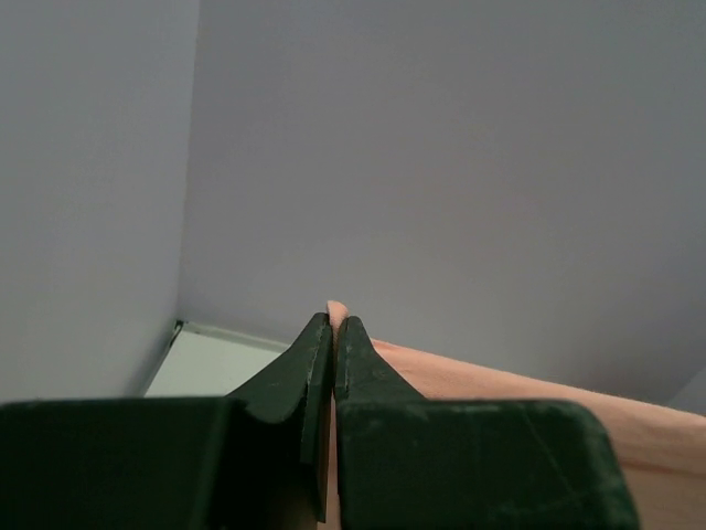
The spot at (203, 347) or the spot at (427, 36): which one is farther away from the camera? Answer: The spot at (203, 347)
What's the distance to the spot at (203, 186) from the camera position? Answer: 79.1 centimetres
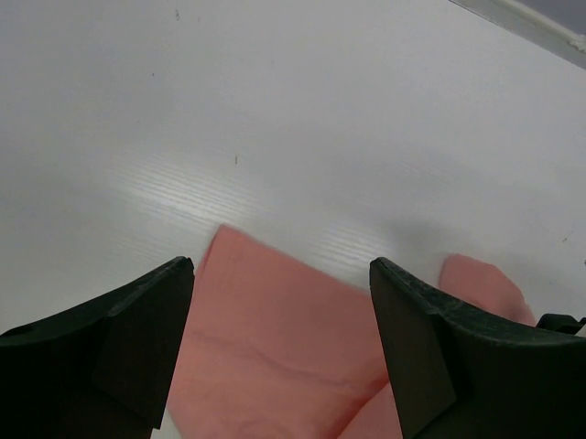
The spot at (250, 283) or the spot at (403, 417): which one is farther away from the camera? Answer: The spot at (250, 283)
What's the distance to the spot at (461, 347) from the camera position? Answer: 7.2 centimetres
